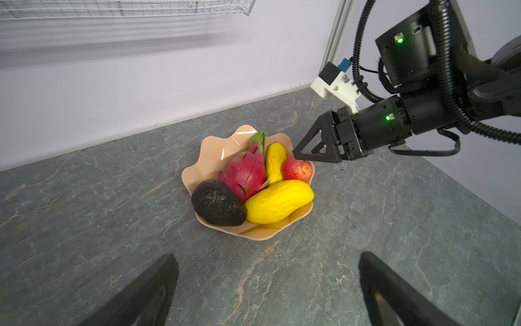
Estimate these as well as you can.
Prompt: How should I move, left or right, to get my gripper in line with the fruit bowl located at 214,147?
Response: Left

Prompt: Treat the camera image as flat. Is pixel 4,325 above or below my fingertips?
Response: Below

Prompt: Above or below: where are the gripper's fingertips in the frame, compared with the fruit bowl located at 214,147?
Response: Below

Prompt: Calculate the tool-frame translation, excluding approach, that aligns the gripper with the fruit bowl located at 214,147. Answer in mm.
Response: 103 millimetres left, 70 millimetres down

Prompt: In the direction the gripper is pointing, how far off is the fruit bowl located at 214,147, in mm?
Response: 317 millimetres

